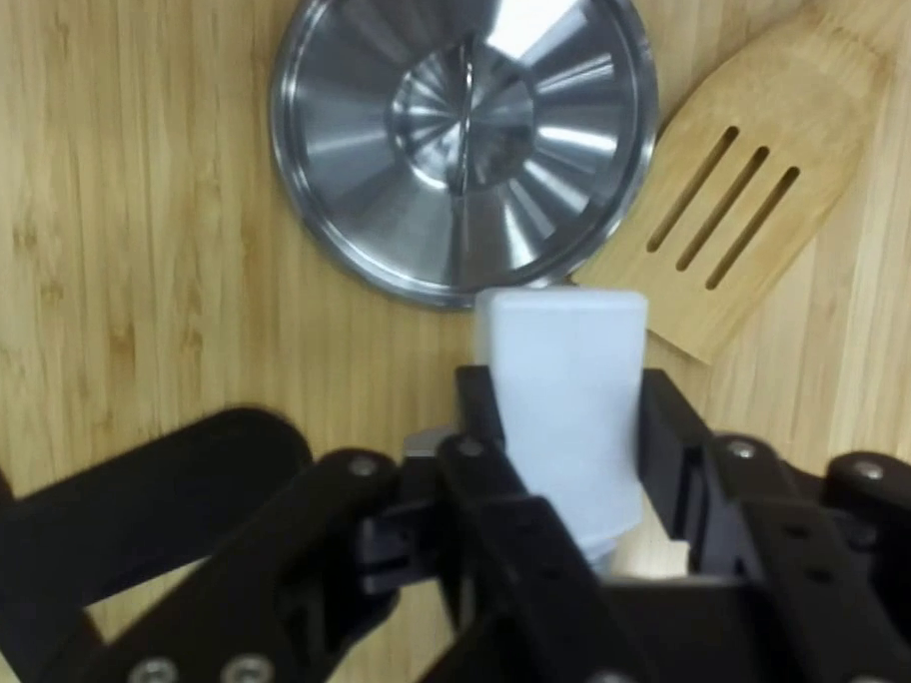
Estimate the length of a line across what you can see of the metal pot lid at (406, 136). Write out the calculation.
Physical span: about 12.3 cm
Edge pixels: (270, 136), (656, 136)
Span in the image = 656 - 270 = 386 px
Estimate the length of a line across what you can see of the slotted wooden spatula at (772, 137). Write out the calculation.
Physical span: about 5.7 cm
Edge pixels: (702, 84), (844, 192)
Span in the image = sqrt((844 - 702)^2 + (192 - 84)^2) = 178 px
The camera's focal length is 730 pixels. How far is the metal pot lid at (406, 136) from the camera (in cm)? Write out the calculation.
Depth = focal length * physical span / span in the image = 730 * 12.3 / 386 = 23.3 cm
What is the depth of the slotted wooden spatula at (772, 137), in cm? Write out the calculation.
Depth = focal length * physical span / span in the image = 730 * 5.7 / 178 = 23.4 cm
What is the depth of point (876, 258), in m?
0.241
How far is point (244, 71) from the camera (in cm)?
23.7
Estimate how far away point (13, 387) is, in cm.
26.2
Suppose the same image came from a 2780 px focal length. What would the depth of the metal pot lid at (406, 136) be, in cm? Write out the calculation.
Depth = focal length * physical span / span in the image = 2780 * 12.3 / 386 = 88.6 cm
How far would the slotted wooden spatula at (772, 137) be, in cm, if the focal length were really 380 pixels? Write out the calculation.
Depth = focal length * physical span / span in the image = 380 * 5.7 / 178 = 12.2 cm
